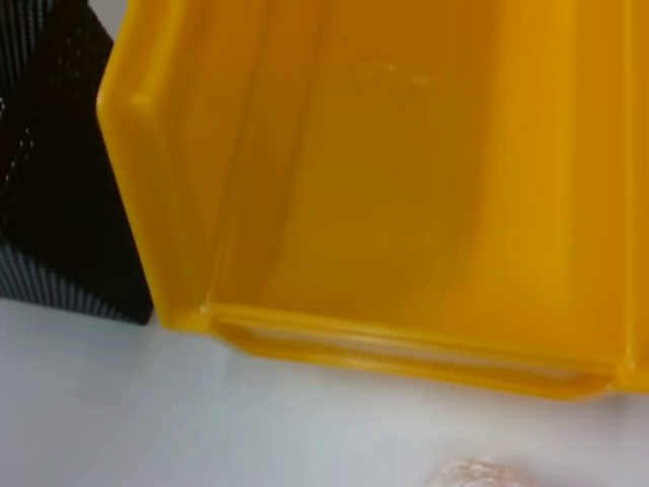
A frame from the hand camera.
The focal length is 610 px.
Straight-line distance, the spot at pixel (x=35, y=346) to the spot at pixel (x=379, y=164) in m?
0.155
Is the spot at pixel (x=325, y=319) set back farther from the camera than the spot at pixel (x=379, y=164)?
no
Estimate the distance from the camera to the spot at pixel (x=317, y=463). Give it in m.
0.217
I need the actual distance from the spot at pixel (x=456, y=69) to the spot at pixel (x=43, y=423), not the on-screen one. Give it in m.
0.218
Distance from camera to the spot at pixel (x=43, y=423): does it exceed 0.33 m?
no
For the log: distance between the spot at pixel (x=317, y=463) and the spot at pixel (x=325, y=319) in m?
0.069
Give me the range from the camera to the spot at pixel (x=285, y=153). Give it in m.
0.241
